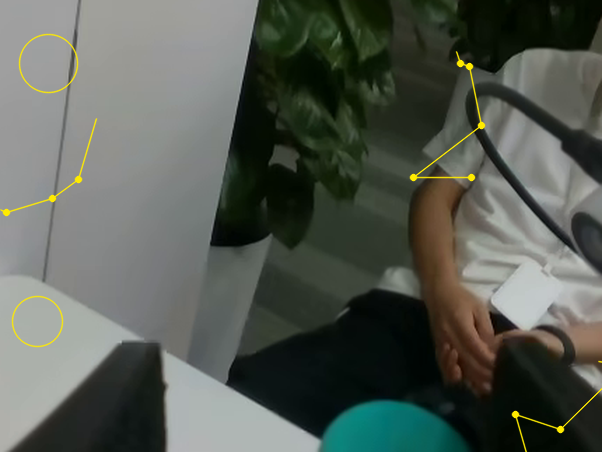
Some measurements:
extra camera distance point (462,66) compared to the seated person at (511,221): 1.84m
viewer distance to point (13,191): 0.77m
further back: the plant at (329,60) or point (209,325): Point (209,325)
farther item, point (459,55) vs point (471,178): Point (459,55)
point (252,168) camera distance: 1.43m
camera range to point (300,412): 1.00m
